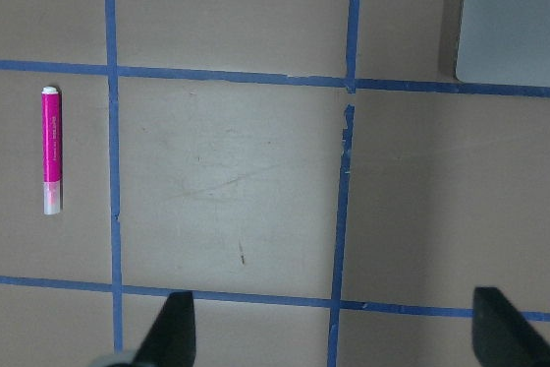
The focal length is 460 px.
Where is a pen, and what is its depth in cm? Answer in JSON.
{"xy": [51, 151], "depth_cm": 47.2}
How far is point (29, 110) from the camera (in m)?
0.47
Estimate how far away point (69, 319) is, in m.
0.52
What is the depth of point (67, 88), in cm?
46.7
